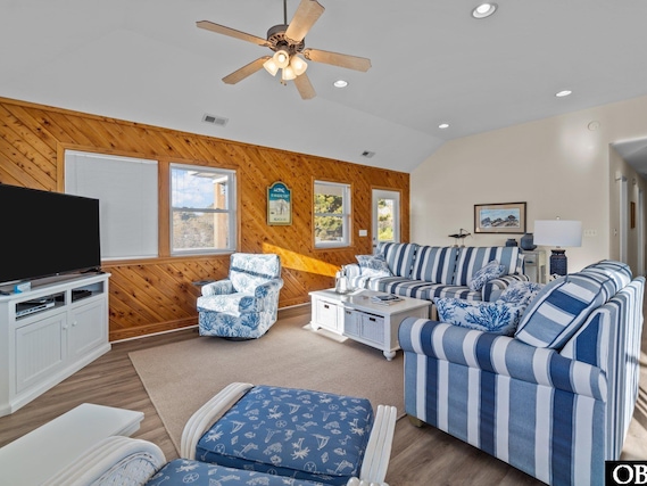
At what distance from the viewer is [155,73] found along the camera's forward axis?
138 inches

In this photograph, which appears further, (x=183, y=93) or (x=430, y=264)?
(x=430, y=264)

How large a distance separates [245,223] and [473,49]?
3.55 m

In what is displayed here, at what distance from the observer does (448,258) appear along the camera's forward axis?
4548 millimetres

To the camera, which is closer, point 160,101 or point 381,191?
point 160,101

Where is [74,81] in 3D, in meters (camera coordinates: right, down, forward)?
(-2.45, -1.59, 3.30)

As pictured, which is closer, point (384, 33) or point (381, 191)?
point (384, 33)

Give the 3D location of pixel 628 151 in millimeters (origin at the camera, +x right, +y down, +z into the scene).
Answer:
(5095, -1521, 5513)

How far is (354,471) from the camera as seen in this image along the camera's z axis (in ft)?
3.68

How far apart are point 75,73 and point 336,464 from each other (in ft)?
13.1

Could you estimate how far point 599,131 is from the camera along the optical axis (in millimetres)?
5079

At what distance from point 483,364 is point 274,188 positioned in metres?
4.18

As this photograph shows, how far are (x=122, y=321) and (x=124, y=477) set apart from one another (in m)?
3.55

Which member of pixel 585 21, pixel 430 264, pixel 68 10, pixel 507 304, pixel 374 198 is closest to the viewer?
pixel 507 304

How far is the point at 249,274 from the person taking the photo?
423 centimetres

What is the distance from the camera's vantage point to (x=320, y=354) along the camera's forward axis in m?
3.35

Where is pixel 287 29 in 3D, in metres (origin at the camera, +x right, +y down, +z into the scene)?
(-0.25, -1.45, 2.25)

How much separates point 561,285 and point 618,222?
5.39m

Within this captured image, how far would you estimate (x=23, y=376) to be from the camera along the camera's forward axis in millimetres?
2473

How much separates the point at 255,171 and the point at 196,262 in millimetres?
1614

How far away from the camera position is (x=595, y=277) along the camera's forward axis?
1.84 metres

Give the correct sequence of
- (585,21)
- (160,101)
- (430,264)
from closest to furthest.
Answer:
(585,21), (160,101), (430,264)

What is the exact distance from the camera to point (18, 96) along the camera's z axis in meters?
3.25
